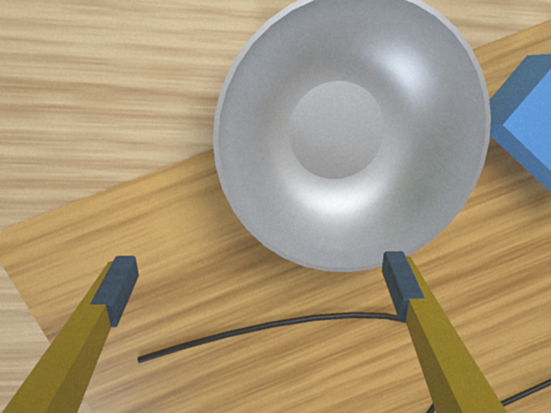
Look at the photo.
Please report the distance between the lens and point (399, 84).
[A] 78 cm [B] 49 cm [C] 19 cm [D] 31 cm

[D]

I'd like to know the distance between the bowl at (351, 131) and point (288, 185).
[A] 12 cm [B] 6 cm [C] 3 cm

[B]

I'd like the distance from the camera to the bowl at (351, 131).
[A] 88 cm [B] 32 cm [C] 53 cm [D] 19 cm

[B]

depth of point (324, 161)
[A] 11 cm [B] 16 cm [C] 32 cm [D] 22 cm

[C]

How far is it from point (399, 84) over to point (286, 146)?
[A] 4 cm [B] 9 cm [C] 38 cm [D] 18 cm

[B]

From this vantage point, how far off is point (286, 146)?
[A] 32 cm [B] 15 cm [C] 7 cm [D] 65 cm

[A]

